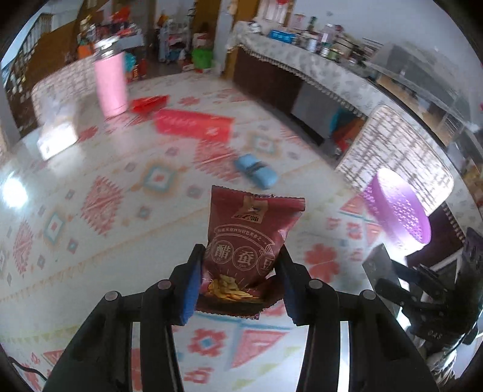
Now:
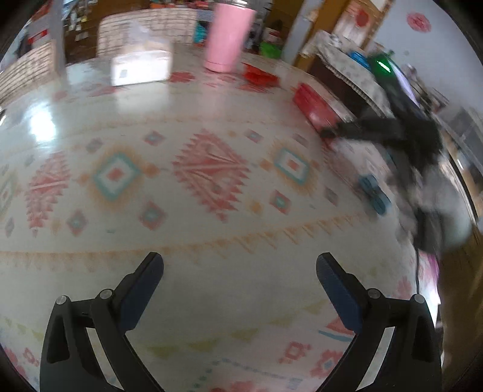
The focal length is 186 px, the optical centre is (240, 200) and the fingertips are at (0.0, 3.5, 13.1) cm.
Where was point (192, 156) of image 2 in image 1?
[90, 200]
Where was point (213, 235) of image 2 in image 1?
[101, 248]
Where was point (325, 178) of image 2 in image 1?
[191, 177]
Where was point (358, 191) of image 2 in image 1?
[235, 175]
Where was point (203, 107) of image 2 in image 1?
[99, 156]
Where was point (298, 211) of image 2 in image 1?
[158, 215]
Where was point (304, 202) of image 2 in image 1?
[164, 206]
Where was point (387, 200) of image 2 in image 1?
[270, 171]
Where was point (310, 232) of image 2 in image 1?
[167, 229]
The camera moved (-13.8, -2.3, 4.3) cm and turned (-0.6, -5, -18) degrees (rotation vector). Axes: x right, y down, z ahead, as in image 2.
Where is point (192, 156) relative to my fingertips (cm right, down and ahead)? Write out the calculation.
Match in image 1: (90, 200)
Lens distortion: too large to triangulate
Depth: about 17.3 cm
Right of the camera: about -4.7 cm
Down from the camera: about -4.3 cm
From the fingertips = (right, down, depth) - fingertips = (-4.7, -4.3, 17.3) - (0.0, 3.5, 13.1) = (-4.7, -7.8, 4.2) cm
Between the fingers? no
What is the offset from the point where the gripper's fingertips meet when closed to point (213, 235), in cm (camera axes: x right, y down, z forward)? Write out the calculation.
Match in image 1: (101, 248)
Lens distortion: too large to triangulate
Depth: about 14.0 cm
Right of the camera = (x - centre x) * depth / focal length = (213 - 240) * 14.0 / 186 = -2.0 cm
Down from the camera = (y - centre y) * depth / focal length = (235 - 200) * 14.0 / 186 = 2.6 cm
From the fingertips = (right, down, depth) - fingertips = (-2.0, 2.6, 14.0) - (0.0, 3.5, 13.1) = (-2.0, -0.9, 0.9) cm
Between the fingers? maybe
